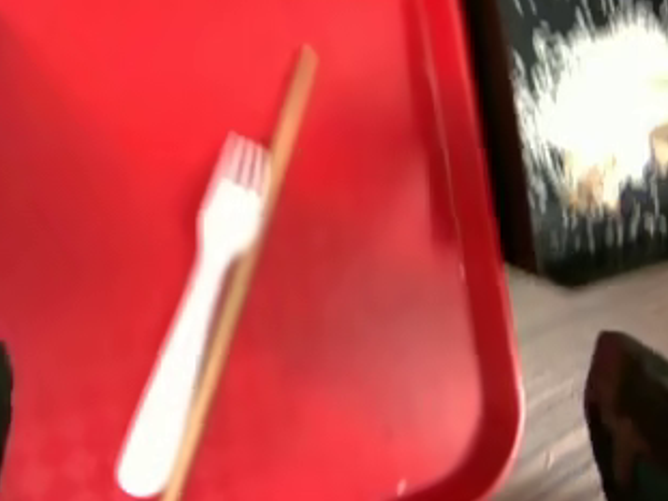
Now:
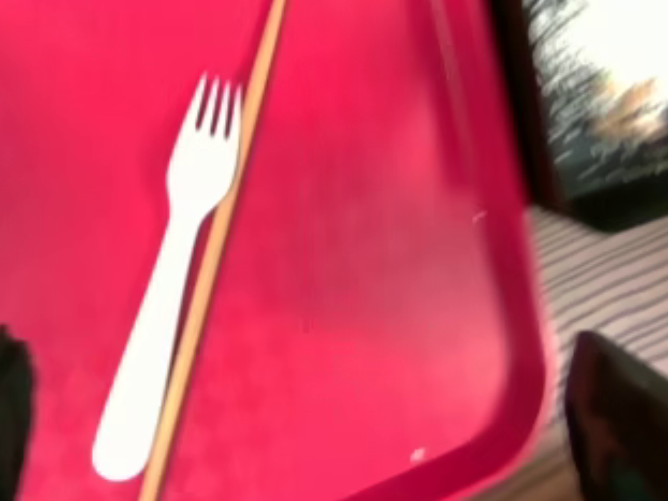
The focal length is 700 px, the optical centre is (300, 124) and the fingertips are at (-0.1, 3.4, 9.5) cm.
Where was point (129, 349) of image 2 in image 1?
[158, 375]
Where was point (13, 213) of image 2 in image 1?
[64, 248]
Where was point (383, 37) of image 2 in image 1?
[387, 112]
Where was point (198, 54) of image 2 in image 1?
[227, 116]
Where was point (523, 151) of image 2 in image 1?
[500, 213]
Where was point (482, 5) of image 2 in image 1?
[471, 87]
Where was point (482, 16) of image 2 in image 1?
[471, 96]
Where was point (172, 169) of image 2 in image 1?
[205, 215]
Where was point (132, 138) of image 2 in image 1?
[168, 186]
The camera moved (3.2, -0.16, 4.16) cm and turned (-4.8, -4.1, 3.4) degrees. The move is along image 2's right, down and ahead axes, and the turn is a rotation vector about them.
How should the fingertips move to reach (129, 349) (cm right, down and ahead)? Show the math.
Same point in image 1: (158, 375)
Lens distortion: small
Corrected for the turn = (158, 375) rotated by (4.8, 4.1, -3.4) degrees = (225, 314)
Parallax in x = 225 - 129 = 96 px
Pixels from centre = 225 - 300 = -75 px
Depth = (focal length * move right - pixels from centre * move ahead) / parallax = (700 * 3.2 - (-75) * 4.16) / 96 = (2240 - (-312)) / 96 = 2552 / 96 = 26.6 cm
Right of the camera = (x - centre x) * depth / focal length = (129 - 300) * 26.6 / 700 = -6.5 cm
Down from the camera = (y - centre y) * depth / focal length = (349 - 124) * 26.6 / 700 = 8.6 cm
Offset = (right, down, depth) - fingertips = (-6.5, 8.6, 26.6) - (-0.1, 3.4, 9.5) = (-6.4, 5.2, 17.1) cm
Is that point where the fingertips would close? no
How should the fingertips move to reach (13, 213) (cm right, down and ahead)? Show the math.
Same point in image 1: (64, 248)
Lens distortion: small
Corrected for the turn = (64, 248) rotated by (4.8, 4.1, -3.4) degrees = (127, 198)
Parallax in x = 127 - 13 = 114 px
Pixels from centre = 127 - 300 = -173 px
Depth = (focal length * move right - pixels from centre * move ahead) / parallax = (700 * 3.2 - (-173) * 4.16) / 114 = (2240 - (-719.68)) / 114 = 2959.68 / 114 = 26.0 cm
Right of the camera = (x - centre x) * depth / focal length = (13 - 300) * 26.0 / 700 = -10.7 cm
Down from the camera = (y - centre y) * depth / focal length = (213 - 124) * 26.0 / 700 = 3.3 cm
Offset = (right, down, depth) - fingertips = (-10.7, 3.3, 26.0) - (-0.1, 3.4, 9.5) = (-10.6, -0.1, 16.5) cm
Is that point where the fingertips would close? no
